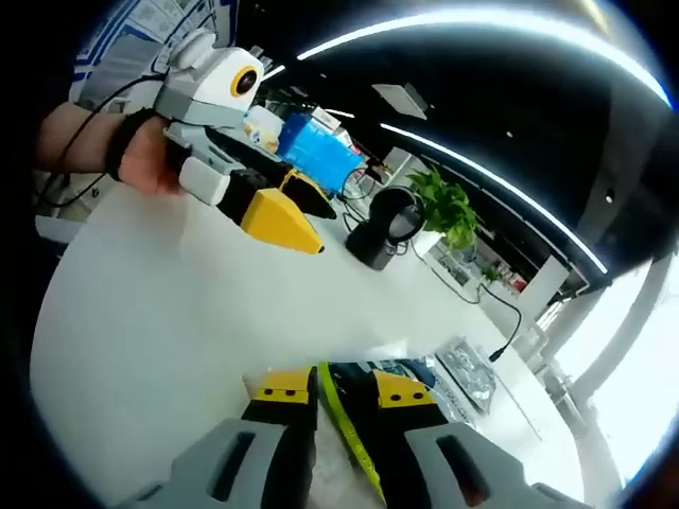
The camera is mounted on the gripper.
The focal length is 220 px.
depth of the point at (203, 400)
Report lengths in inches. 2.8 in
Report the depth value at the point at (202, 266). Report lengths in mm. 136 mm
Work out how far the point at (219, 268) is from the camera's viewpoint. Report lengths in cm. 14.7 cm
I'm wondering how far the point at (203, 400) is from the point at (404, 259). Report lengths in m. 0.561 m
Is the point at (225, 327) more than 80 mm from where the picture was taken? yes
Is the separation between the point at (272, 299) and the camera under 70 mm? no
